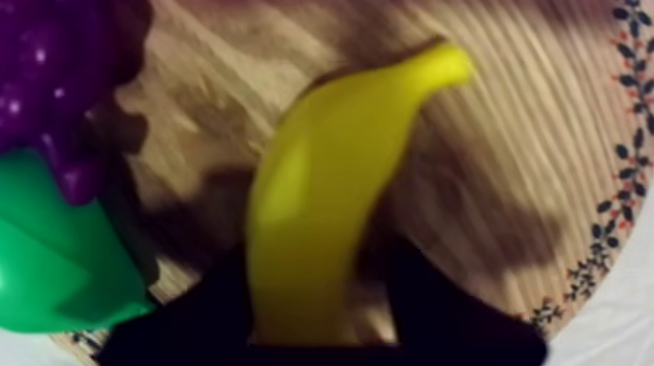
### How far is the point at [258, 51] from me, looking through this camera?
About 10.7 centimetres.

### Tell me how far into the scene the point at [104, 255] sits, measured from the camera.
About 10.0 centimetres.

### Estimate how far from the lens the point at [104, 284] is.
About 9.8 centimetres.

